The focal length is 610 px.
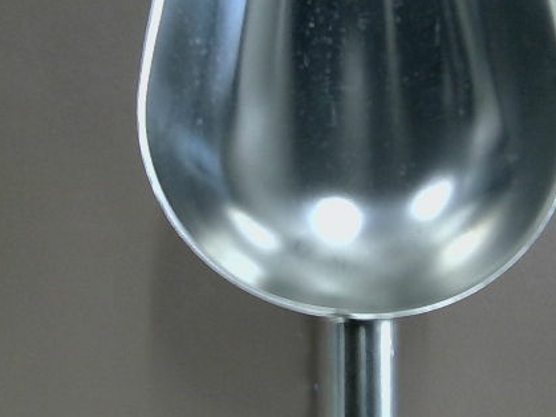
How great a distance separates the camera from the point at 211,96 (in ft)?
0.48

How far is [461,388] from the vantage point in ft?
0.70

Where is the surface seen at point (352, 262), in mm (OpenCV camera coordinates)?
(17, 12, 141)

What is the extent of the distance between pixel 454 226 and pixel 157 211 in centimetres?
11.3

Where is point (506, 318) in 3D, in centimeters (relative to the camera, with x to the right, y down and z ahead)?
(8.1, 3.9, 21.3)

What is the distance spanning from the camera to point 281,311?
21.7 centimetres

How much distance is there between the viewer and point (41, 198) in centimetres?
22.2

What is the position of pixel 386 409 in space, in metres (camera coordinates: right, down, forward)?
(0.022, 0.040, 0.119)

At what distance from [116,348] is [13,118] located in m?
0.09

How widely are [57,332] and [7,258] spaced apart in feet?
0.10

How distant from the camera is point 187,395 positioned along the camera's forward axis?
0.716 ft

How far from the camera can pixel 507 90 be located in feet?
0.50

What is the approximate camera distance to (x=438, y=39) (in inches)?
6.08

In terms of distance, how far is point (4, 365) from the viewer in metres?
0.22

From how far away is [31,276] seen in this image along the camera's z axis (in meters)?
0.22

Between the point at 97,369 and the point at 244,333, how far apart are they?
5.4 cm

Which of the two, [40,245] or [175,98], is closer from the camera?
[175,98]

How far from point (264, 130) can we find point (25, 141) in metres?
0.11

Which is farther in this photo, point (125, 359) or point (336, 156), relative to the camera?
point (125, 359)

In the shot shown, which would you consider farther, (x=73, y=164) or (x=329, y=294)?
(x=73, y=164)

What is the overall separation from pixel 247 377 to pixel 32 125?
11.7 cm
